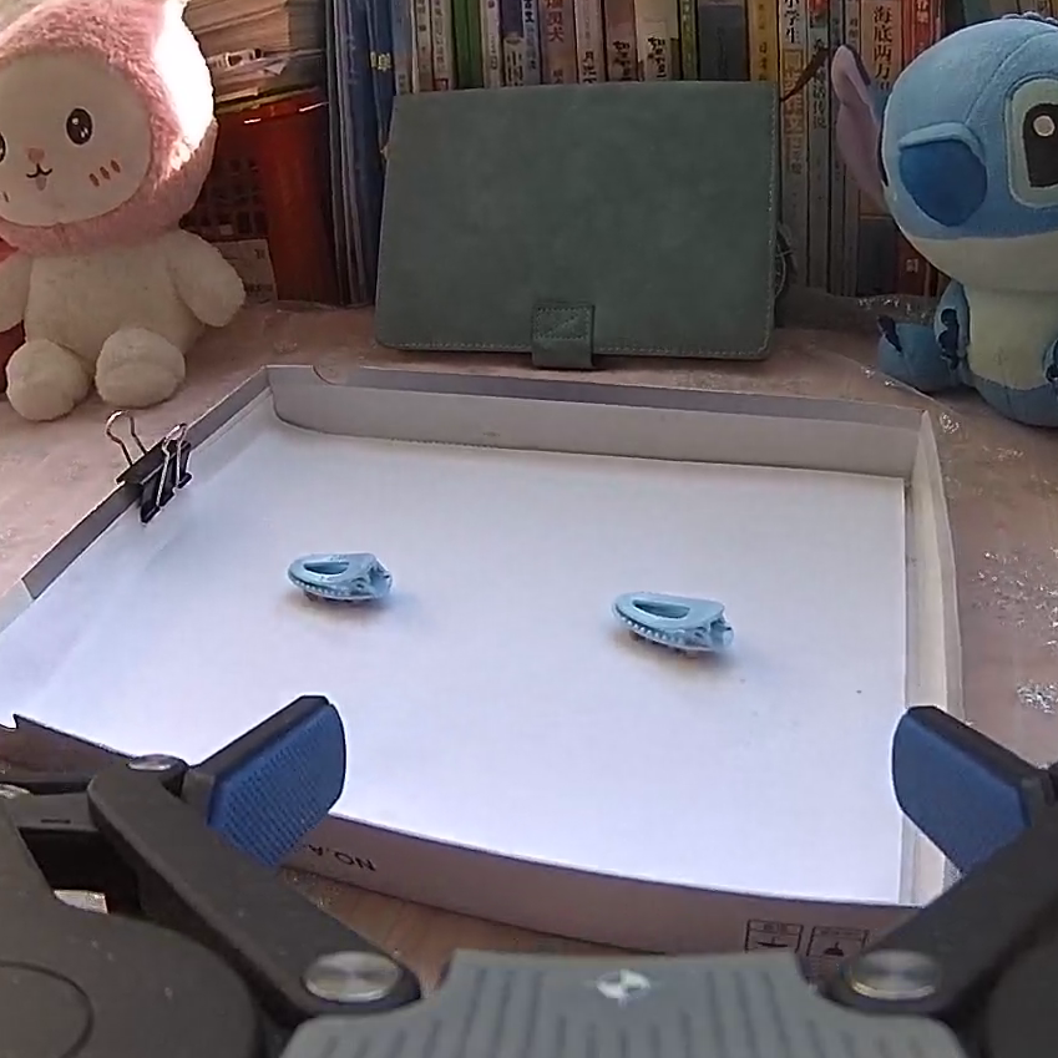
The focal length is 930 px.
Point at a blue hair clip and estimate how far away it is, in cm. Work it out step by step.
Location: (676, 623)
Endpoints: (617, 616), (732, 630)
Size in pixels = sqrt((732 - 617)^2 + (630 - 616)^2) = 116 px
Actual size: about 3.6 cm
Depth = focal length * actual size / size in pixels = 930 * 3.6 / 116 = 28.9 cm
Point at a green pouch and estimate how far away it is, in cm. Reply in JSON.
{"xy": [551, 223], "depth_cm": 46.8}
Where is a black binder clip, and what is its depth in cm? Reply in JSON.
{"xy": [156, 471], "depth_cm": 33.6}
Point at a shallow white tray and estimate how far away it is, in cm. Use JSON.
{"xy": [558, 774], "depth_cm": 24.8}
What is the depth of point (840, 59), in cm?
43.3
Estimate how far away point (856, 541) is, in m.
0.33
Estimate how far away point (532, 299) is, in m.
0.47
